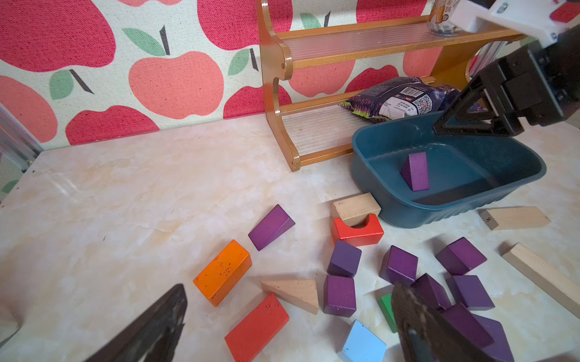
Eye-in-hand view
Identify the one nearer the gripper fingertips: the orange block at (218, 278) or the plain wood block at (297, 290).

the plain wood block

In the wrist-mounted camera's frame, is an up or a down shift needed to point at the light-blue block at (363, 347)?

down

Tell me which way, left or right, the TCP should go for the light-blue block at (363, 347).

right

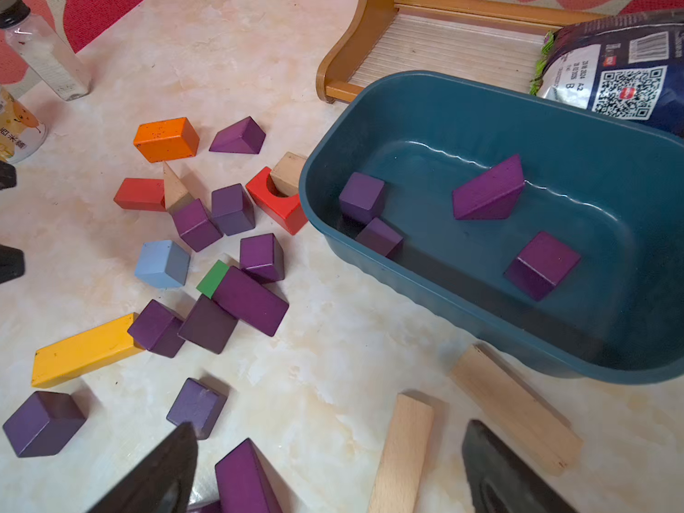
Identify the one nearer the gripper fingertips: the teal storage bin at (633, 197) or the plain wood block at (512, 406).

the plain wood block

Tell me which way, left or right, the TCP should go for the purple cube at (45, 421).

left

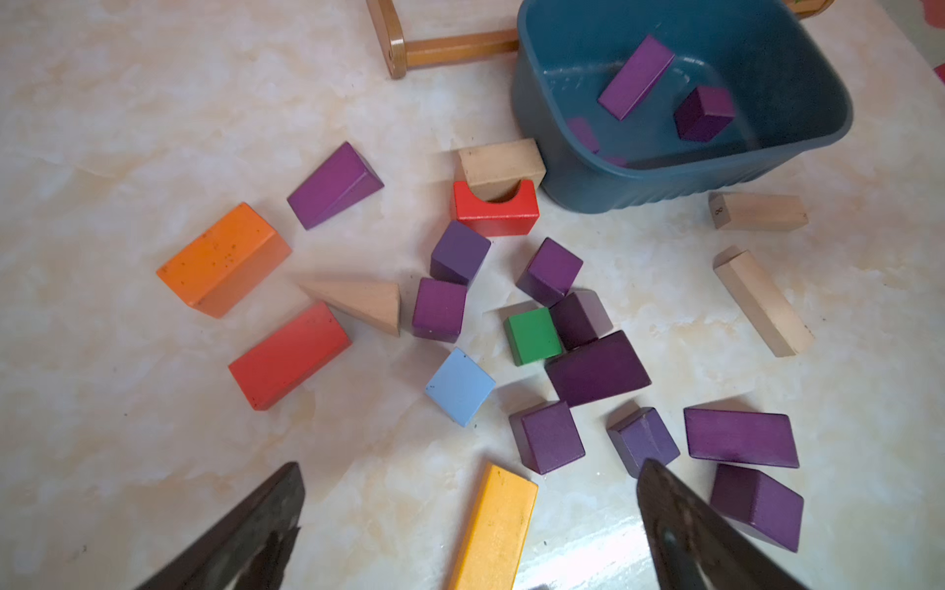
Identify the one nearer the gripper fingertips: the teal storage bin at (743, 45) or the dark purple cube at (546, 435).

the dark purple cube

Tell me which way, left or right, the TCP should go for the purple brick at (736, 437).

right

